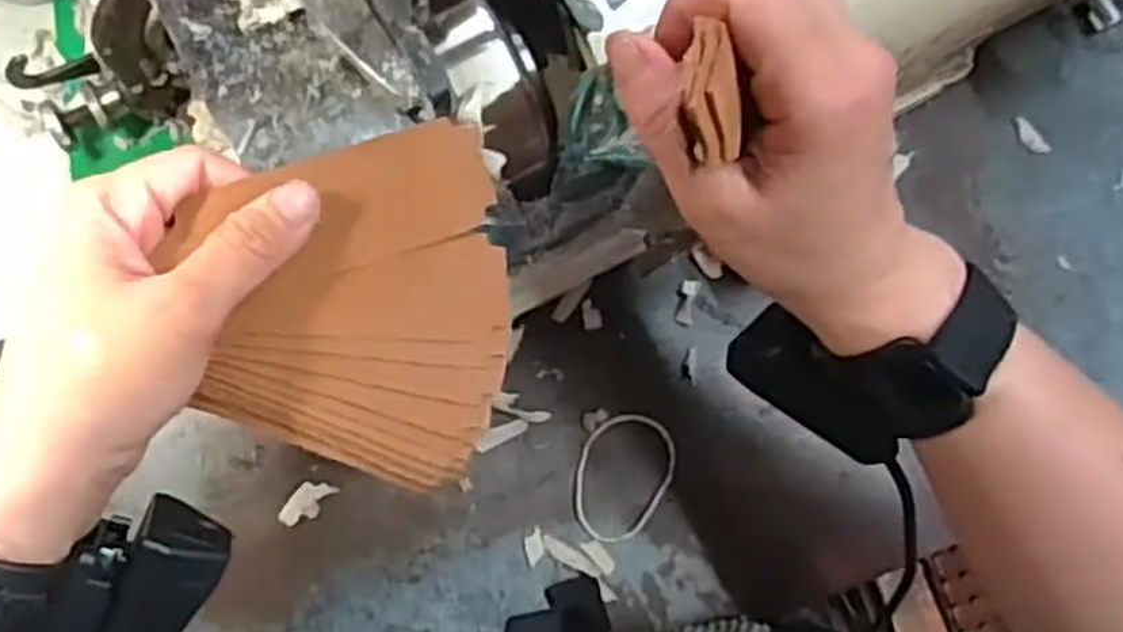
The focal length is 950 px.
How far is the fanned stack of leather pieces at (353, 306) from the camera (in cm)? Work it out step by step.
Endpoints: (425, 123), (425, 491)
True span: about 11.5 cm
Span in the image = 491 - 123 = 368 px
Depth = focal length * true span / span in the image = 950 * 11.5 / 368 = 29.7 cm
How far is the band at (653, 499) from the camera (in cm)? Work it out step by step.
Endpoints: (620, 412), (620, 543)
True span: about 6.2 cm
Span in the image = 543 - 412 = 131 px
Depth = focal length * true span / span in the image = 950 * 6.2 / 131 = 45.0 cm
